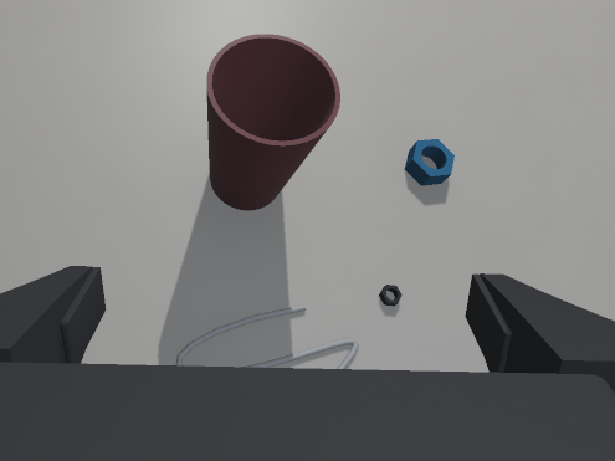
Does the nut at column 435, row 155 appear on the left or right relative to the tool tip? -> Right.
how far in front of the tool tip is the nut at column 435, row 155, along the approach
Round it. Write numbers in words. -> Twenty-nine centimetres.
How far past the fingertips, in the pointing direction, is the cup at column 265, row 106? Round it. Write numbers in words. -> Twenty-four centimetres.
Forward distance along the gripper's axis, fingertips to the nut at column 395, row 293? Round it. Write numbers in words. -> Twenty centimetres.
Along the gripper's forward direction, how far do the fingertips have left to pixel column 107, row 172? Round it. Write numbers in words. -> Twenty-three centimetres.
